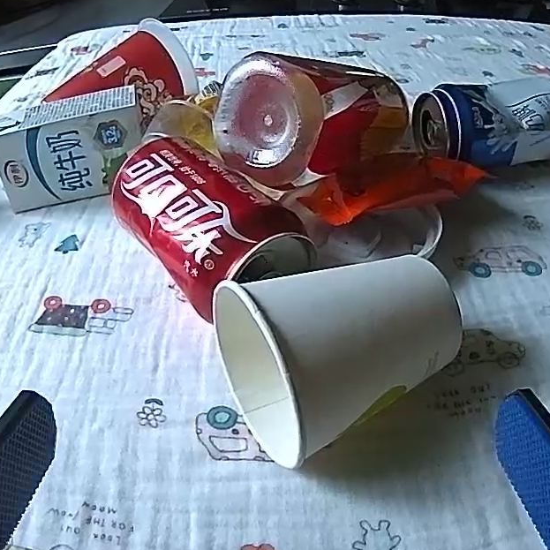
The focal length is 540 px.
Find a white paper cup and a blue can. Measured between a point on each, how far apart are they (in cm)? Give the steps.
White paper cup: at (335, 349), depth ~ 18.1 cm
Blue can: at (493, 124), depth ~ 32.8 cm
Offset in the image plane ~ 16.8 cm
Depth offset = 32.8 - 18.1 = 14.7 cm
Total distance = sqrt(offset in the image plane**2 + depth offset**2) = sqrt(16.8**2 + 14.7**2) = 22.3 cm
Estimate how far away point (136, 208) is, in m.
0.27
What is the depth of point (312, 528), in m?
0.18
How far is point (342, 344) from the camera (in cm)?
18.3
